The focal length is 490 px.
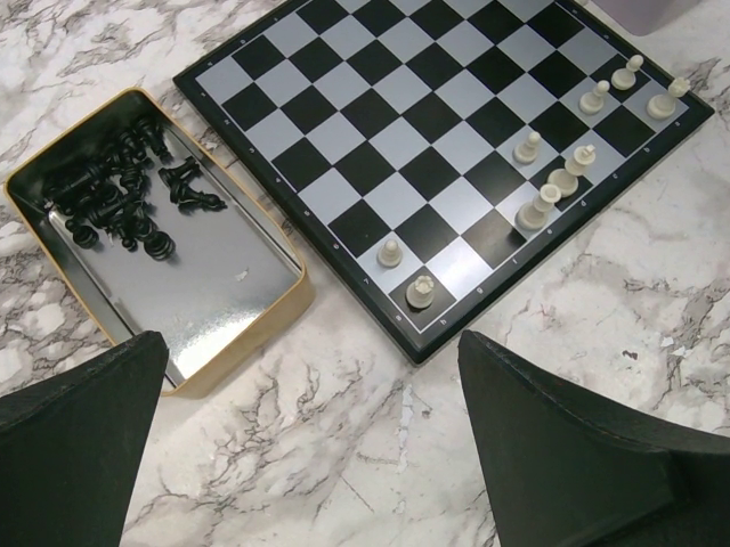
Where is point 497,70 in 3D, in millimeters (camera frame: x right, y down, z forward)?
(98, -151, 373)

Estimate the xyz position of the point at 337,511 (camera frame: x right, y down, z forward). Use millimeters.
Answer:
(-17, 145, 298)

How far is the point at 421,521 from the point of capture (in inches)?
11.68

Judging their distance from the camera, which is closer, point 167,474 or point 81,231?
point 167,474

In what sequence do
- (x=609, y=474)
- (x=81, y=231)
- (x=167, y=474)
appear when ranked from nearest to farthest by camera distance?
(x=609, y=474) < (x=167, y=474) < (x=81, y=231)

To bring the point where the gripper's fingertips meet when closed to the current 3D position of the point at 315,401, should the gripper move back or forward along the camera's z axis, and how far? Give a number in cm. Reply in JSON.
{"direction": "forward", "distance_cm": 16.9}

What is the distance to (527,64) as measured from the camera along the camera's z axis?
374mm

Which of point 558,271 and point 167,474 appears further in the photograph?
point 558,271

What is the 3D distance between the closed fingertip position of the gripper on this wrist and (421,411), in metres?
0.188

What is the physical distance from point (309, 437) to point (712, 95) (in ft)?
1.272

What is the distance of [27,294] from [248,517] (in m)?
0.221

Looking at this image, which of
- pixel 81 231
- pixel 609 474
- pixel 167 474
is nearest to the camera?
pixel 609 474

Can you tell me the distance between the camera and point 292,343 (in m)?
0.328

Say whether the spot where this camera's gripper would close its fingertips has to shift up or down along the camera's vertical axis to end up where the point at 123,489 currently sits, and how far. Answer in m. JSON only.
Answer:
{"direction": "down", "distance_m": 0.031}

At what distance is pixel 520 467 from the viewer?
103 millimetres

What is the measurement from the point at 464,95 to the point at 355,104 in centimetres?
8.0

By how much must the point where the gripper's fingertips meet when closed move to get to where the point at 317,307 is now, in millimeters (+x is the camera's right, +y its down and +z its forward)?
(-16, 2, 188)

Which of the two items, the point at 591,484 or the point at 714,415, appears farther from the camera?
the point at 714,415

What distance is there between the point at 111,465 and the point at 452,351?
248 millimetres

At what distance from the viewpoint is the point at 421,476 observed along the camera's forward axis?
304mm

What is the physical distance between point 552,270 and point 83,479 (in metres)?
0.313

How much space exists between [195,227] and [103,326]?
10.0 centimetres

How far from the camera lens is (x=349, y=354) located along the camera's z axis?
0.326 metres

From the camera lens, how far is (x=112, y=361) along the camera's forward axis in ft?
0.363

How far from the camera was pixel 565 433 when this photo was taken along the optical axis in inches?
3.33

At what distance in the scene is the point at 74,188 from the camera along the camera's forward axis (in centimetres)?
34.1

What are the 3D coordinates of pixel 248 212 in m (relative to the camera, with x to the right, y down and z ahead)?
(-0.084, -0.044, 0.351)
